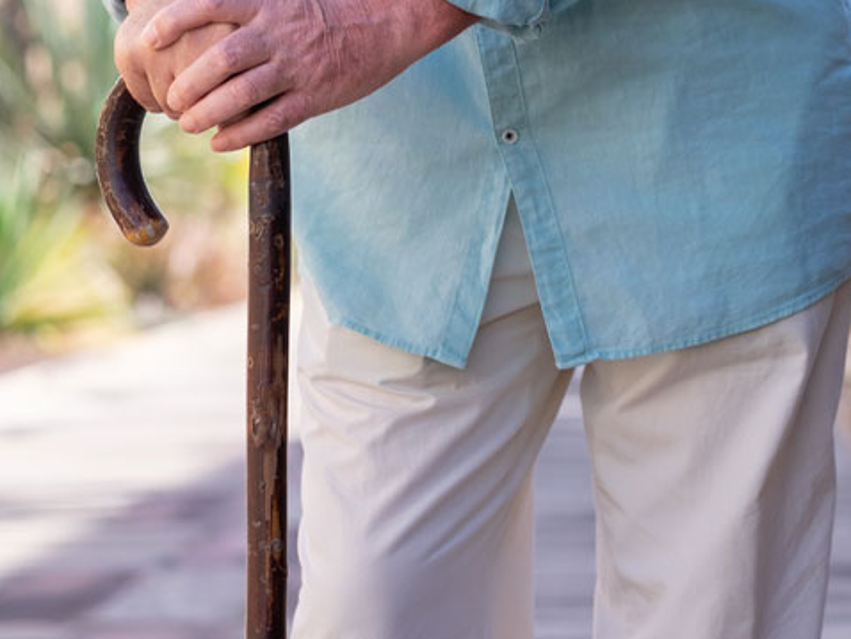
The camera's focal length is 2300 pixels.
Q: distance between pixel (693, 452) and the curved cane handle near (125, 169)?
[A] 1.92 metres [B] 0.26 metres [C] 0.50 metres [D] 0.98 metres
C
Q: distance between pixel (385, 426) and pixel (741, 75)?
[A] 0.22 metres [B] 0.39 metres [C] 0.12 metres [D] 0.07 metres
B
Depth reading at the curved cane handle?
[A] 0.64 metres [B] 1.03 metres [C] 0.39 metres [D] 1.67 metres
D
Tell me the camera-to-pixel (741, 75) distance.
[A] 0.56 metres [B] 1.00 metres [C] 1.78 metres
C
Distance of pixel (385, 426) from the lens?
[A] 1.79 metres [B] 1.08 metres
A
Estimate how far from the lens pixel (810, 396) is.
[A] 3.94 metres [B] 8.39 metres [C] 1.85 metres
C
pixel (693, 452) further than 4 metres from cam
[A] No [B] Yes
A
